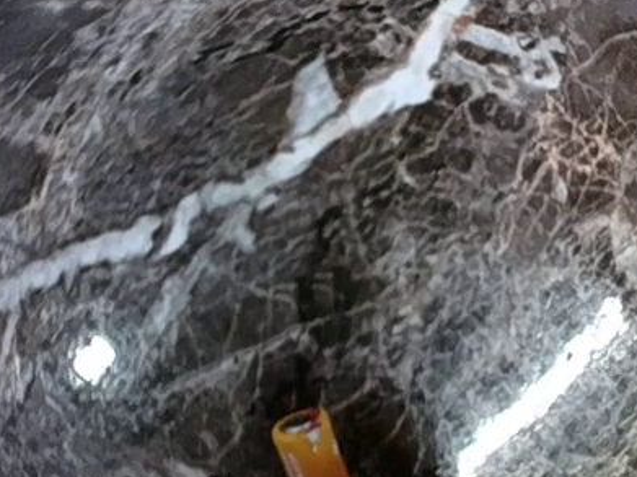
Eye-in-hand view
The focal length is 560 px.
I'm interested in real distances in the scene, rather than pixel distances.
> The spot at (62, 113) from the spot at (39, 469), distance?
~7.2 cm
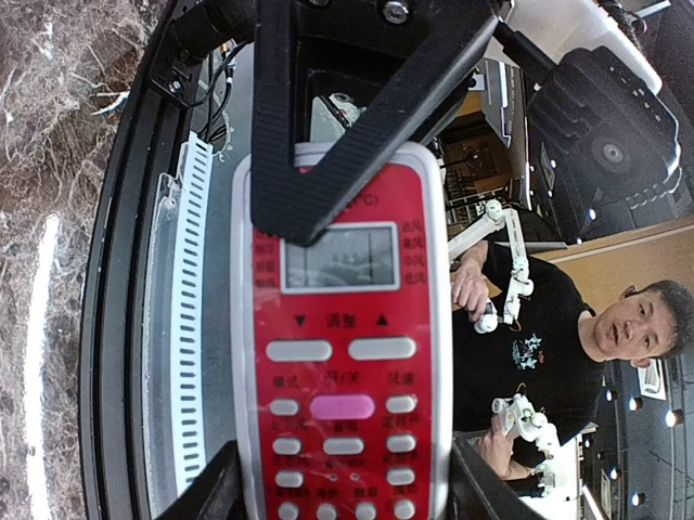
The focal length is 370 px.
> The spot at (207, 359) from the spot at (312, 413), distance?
~29.4 cm
